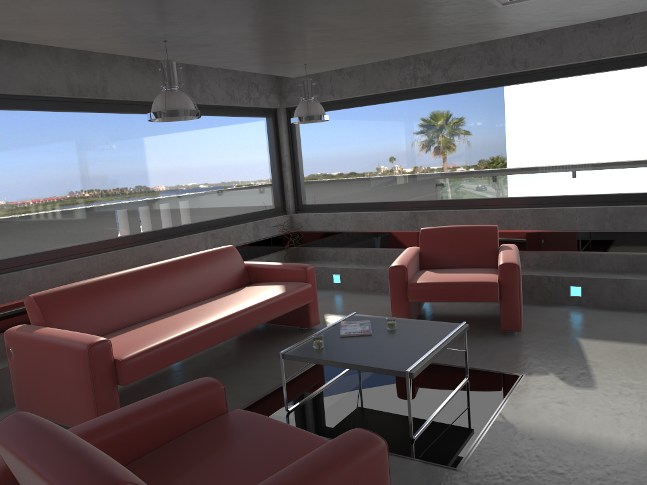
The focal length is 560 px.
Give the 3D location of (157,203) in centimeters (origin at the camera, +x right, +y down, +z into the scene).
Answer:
(-183, -43, 619)

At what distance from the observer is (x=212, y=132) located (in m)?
6.90

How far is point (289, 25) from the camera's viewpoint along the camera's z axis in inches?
155

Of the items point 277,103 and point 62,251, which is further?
point 277,103

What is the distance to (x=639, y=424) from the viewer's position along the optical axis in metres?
3.29

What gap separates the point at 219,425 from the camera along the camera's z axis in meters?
2.58

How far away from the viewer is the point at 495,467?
2978 millimetres

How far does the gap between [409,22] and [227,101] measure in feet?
10.8

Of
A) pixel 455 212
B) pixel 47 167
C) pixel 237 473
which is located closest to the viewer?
pixel 237 473

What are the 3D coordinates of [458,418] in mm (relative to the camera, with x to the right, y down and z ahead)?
(856, 1116, 3554)

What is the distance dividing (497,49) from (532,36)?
0.38 m

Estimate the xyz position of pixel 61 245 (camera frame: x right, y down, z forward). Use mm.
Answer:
(-2455, 33, 5252)

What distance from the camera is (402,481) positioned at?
2916mm

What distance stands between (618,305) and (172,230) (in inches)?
186

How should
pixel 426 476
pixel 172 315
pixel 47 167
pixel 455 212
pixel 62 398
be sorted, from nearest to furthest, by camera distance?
1. pixel 426 476
2. pixel 62 398
3. pixel 172 315
4. pixel 47 167
5. pixel 455 212

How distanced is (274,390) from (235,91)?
4.16 metres

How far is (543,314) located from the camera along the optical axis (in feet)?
18.2

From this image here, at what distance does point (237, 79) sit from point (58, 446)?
19.6ft

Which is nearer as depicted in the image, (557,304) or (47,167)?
(47,167)

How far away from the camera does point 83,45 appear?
4.00 meters

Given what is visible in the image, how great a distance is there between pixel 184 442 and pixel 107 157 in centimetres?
395

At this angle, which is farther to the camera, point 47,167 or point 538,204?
point 538,204

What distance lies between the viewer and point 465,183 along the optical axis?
22.1ft
